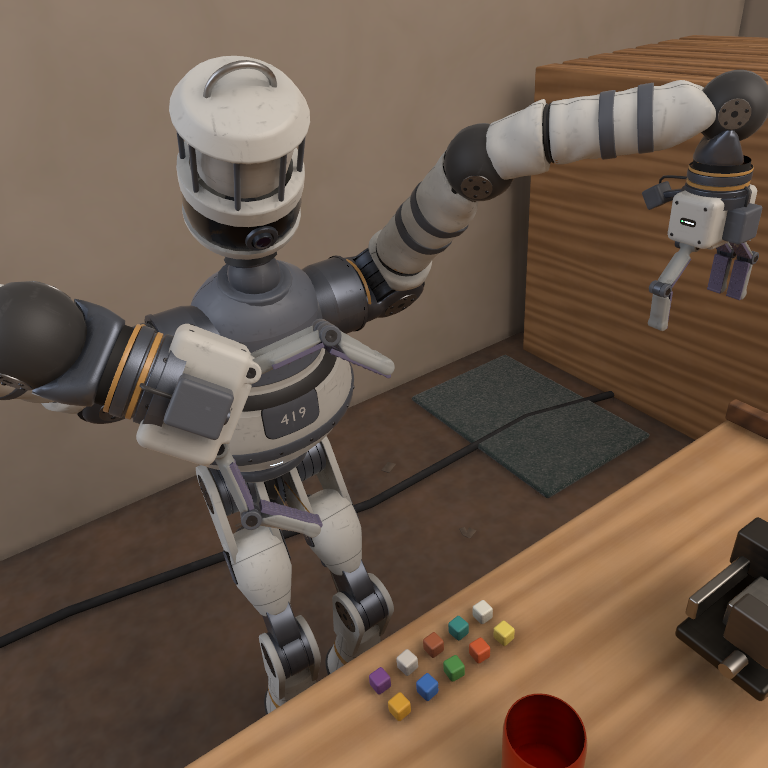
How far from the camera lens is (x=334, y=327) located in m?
0.451

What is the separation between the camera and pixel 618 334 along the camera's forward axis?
237.5 cm

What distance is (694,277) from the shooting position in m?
2.036

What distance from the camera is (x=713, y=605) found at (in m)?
0.735

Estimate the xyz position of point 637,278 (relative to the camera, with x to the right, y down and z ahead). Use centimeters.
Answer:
(85.3, -35.5, 221.7)

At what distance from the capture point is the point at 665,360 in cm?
224.3

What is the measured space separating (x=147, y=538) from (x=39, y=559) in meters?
0.325

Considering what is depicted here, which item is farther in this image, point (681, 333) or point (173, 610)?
point (681, 333)

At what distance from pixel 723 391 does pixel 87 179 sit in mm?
1977

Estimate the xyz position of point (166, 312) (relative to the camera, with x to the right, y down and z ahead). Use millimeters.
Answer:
(-288, -95, 873)

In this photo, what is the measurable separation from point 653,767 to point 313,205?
1833mm

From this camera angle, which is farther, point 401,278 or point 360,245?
point 360,245

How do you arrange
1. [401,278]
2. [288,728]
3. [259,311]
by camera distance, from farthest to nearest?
[401,278], [259,311], [288,728]

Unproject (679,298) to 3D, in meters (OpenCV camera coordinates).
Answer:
(0.946, -0.274, 2.108)

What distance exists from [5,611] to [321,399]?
1441mm

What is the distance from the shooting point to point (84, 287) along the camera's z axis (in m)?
1.837

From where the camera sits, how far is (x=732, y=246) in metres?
0.773

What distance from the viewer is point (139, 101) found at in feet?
5.646

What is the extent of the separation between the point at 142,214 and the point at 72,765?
4.535 feet

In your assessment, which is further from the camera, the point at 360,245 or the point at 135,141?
the point at 360,245

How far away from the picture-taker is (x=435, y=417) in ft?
8.177

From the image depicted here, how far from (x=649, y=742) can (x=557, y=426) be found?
1.731 metres

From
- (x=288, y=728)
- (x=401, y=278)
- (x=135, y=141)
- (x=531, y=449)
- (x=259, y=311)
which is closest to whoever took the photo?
(x=288, y=728)
